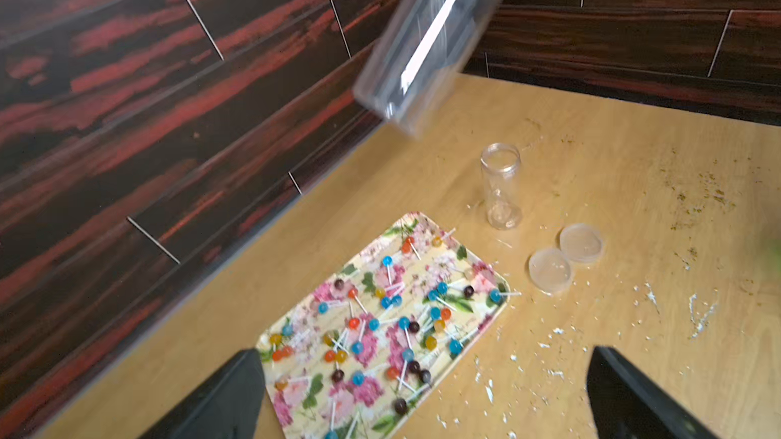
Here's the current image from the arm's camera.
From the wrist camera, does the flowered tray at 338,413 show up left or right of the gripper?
For the flowered tray at 338,413, it's left.
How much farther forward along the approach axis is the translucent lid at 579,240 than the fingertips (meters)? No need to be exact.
0.32 m ahead.
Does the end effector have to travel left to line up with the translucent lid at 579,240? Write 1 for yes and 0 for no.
0
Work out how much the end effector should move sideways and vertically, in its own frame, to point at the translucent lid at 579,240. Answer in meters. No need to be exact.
Move 0.22 m right and 0.20 m down.
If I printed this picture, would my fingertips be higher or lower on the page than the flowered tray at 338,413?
In the picture, the fingertips appear higher than the flowered tray at 338,413.
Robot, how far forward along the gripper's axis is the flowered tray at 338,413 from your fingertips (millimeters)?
164 mm forward.
